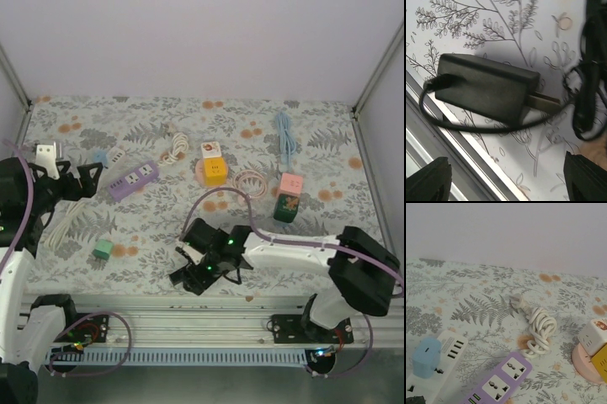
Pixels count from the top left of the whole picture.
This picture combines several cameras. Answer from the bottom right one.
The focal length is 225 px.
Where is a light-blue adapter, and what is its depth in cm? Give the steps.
Position in the image: (426, 357)
Edges: (418, 376), (435, 338)
Apparent size = sqrt((435 - 418)**2 + (376 - 338)**2) = 42 px
Physical size ~ 5.8 cm
Depth = focal length * physical size / apparent size = 225 * 5.8 / 42 = 31.1 cm
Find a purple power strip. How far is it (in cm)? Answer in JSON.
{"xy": [491, 392], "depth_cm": 34.5}
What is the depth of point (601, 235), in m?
0.633
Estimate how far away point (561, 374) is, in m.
0.450
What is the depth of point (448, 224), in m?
0.495
